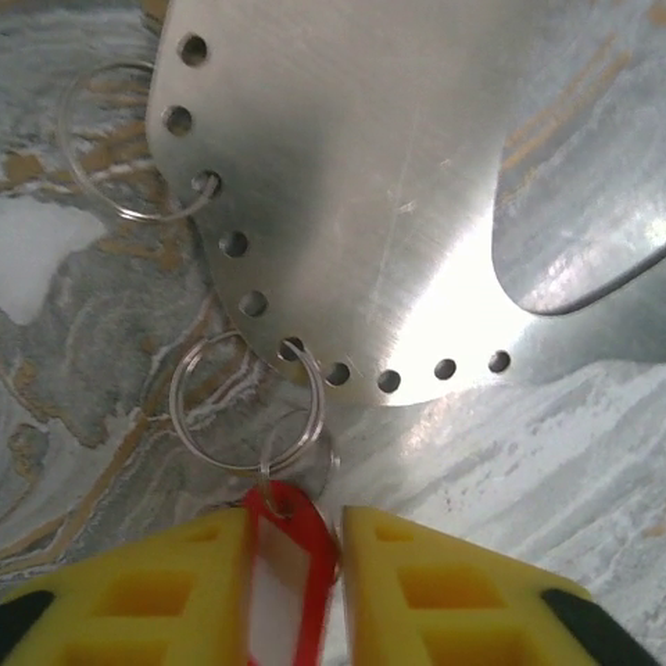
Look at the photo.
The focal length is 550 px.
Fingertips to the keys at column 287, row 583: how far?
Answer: 0.7 cm.
